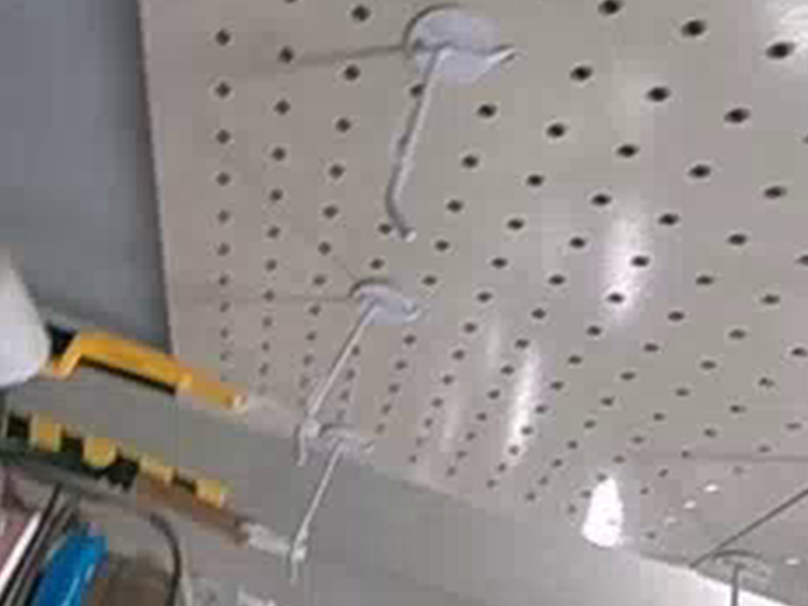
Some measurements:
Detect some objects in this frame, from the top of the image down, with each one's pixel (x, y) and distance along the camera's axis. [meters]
1. white pegboard hook: [452, 43], 0.291 m
2. white pegboard hook: [379, 299], 0.418 m
3. black yellow striped tool: [75, 348], 0.396 m

